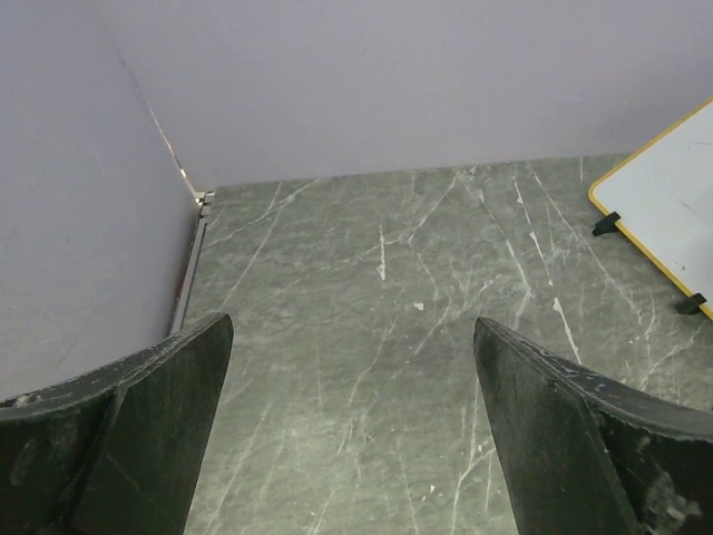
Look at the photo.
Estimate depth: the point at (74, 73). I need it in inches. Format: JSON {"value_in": 18.6}
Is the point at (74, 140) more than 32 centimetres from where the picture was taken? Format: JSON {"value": true}
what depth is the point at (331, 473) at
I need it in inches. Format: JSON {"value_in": 18.4}
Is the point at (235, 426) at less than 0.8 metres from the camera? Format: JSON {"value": true}
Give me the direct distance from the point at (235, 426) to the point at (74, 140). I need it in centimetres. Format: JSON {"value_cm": 36.1}
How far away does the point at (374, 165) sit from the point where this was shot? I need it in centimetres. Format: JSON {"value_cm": 73.4}
